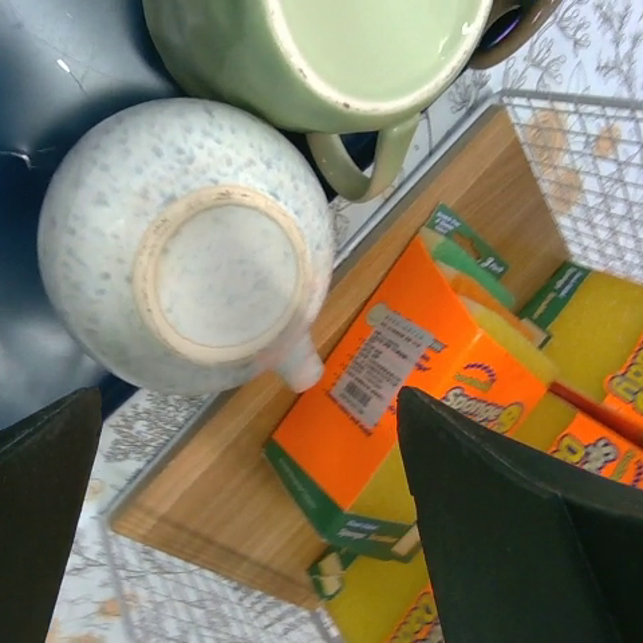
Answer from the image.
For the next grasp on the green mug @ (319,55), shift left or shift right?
right

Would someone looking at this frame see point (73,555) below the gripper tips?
yes

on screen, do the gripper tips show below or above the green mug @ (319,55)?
below

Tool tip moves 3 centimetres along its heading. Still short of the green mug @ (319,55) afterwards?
yes

